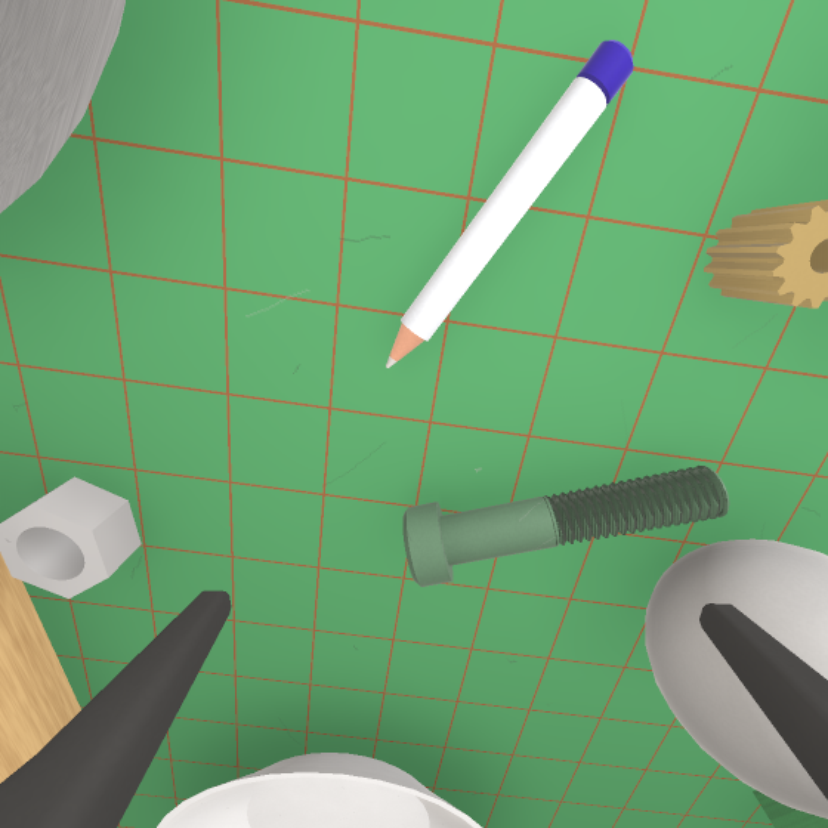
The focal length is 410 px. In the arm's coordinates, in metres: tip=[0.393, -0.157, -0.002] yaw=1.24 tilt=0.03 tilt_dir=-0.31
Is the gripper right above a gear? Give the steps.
Gear: at (774, 256)
Spot straight below the gripper: (447, 472)
Offset right in the image ≈ 0.067 m
Offset up in the image ≈ 0.069 m
Image right, in the arm's axes = (cos(yaw), sin(yaw)) = (cos(1.24), sin(1.24)) = (0.325, 0.946)
Image up, in the arm's axes = (-sin(yaw), cos(yaw)) = (-0.946, 0.325)
Move = offset right × image right + offset up × image up = 0.067 × (0.325, 0.946) + 0.069 × (-0.946, 0.325) = (-0.043, 0.086) m
Target = tip + move = (0.393, -0.157) + (-0.043, 0.086) = (0.350, -0.071) m
Length of the move = √((-0.043)² + 0.086²) = 0.096 m
Lined up (within 0.02 m)? 0.096 ≥ 0.02, so no
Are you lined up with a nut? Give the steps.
Nut: at (55, 553)
Spot straight below the gripper: (447, 472)
Offset right in the image ≈ -0.135 m
Offset up in the image ≈ -0.029 m
Image right, in the arm's axes = (cos(yaw), sin(yaw)) = (cos(1.24), sin(1.24)) = (0.325, 0.946)
Image up, in the arm's axes = (-sin(yaw), cos(yaw)) = (-0.946, 0.325)
Move = offset right × image right + offset up × image up = -0.135 × (0.325, 0.946) + (-0.029) × (-0.946, 0.325) = (-0.016, -0.137) m
Target = tip + move = (0.393, -0.157) + (-0.016, -0.137) = (0.377, -0.294) m
Length of the move = √((-0.016)² + (-0.137)²) = 0.138 m
Lined up (within 0.02 m)? 0.138 ≥ 0.02, so no
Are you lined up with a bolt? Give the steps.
Bolt: at (556, 519)
Spot straight below the gripper: (447, 472)
Offset right in the image ≈ 0.032 m
Offset up in the image ≈ -0.006 m
Image right, in the arm's axes = (cos(yaw), sin(yaw)) = (cos(1.24), sin(1.24)) = (0.325, 0.946)
Image up, in the arm's axes = (-sin(yaw), cos(yaw)) = (-0.946, 0.325)
Move = offset right × image right + offset up × image up = 0.032 × (0.325, 0.946) + (-0.006) × (-0.946, 0.325) = (0.016, 0.028) m
Target = tip + move = (0.393, -0.157) + (0.016, 0.028) = (0.409, -0.129) m
Length of the move = √(0.016² + 0.028²) = 0.032 m
Lined up (within 0.02 m)? 0.032 ≥ 0.02, so no
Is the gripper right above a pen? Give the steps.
Pen: at (516, 192)
Spot straight below the gripper: (447, 472)
Offset right in the image ≈ 0.012 m
Offset up in the image ≈ 0.081 m
Image right, in the arm's axes = (cos(yaw), sin(yaw)) = (cos(1.24), sin(1.24)) = (0.325, 0.946)
Image up, in the arm's axes = (-sin(yaw), cos(yaw)) = (-0.946, 0.325)
Move = offset right × image right + offset up × image up = 0.012 × (0.325, 0.946) + 0.081 × (-0.946, 0.325) = (-0.073, 0.038) m
Target = tip + move = (0.393, -0.157) + (-0.073, 0.038) = (0.320, -0.119) m
Length of the move = √((-0.073)² + 0.038²) = 0.082 m
Lined up (within 0.02 m)? 0.082 ≥ 0.02, so no
